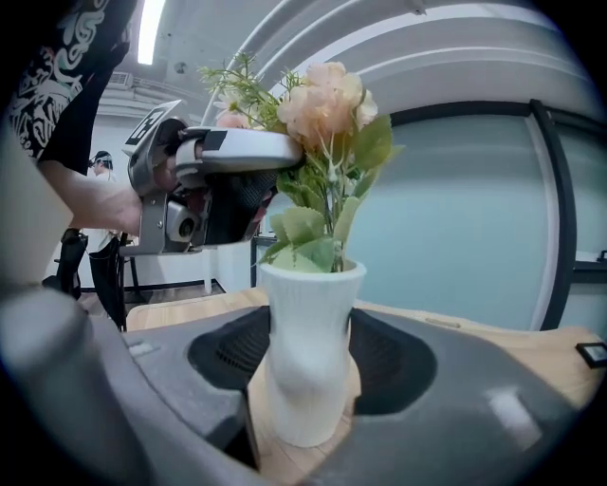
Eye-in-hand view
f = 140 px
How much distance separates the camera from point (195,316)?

13.7 inches

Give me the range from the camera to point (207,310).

15.3 inches

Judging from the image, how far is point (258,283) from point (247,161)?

74.8 inches

